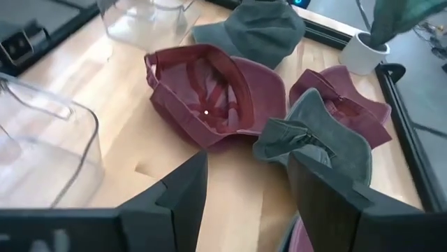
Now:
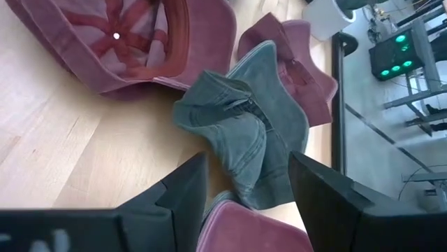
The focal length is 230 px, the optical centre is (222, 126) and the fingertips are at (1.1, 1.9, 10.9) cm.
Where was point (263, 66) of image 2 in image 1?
[312, 107]
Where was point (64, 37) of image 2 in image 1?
[187, 117]
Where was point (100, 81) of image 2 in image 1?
[207, 138]
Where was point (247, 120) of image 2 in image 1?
[310, 149]
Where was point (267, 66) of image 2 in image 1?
[316, 107]
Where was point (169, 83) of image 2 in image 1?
[247, 132]
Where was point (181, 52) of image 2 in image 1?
[248, 112]
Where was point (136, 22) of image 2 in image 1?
[216, 101]
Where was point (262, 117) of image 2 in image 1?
[324, 147]
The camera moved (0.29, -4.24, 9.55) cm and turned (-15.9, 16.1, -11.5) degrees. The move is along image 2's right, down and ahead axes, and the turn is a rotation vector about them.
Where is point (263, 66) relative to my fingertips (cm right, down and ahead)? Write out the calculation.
Match in image 1: (312, 107)
Lens distortion: small, but the point shifts too little to triangulate reliably
Depth by eye ≈ 30.8 cm
Right of the camera = (x − centre x) × depth ÷ focal length = (263 − 222) × 30.8 ÷ 230 = 5.5 cm
Down from the camera = (y − centre y) × depth ÷ focal length = (66 − 126) × 30.8 ÷ 230 = -8.0 cm
Offset = (right, down, depth) − fingertips = (5.5, -8.0, 30.8) − (1.1, 1.9, 10.9) = (4.4, -9.9, 19.9) cm
If I closed now, would that point be between the fingertips? no
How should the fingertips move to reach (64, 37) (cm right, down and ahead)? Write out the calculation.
Match in image 1: (187, 117)
Lens distortion: small
Corrected for the turn = (187, 117) rotated by (15.9, -16.1, 11.5) degrees = (122, 31)
Disparity in x = 122 − 64 = 58 px
Pixels from centre = 122 − 222 = -100 px
Depth = (focal length × move right − pixels from centre × move ahead) ÷ disparity = (230 × 0.29 − (-100) × 9.55) ÷ 58 = (66.7 − (-955)) ÷ 58 = 1021.7 ÷ 58 = 17.6 cm
Right of the camera = (x − centre x) × depth ÷ focal length = (64 − 222) × 17.6 ÷ 230 = -12.1 cm
Down from the camera = (y − centre y) × depth ÷ focal length = (37 − 126) × 17.6 ÷ 230 = -6.8 cm
Offset = (right, down, depth) − fingertips = (-12.1, -6.8, 17.6) − (1.1, 1.9, 10.9) = (-13.2, -8.7, 6.7) cm
If I closed now, would that point be between the fingertips? no
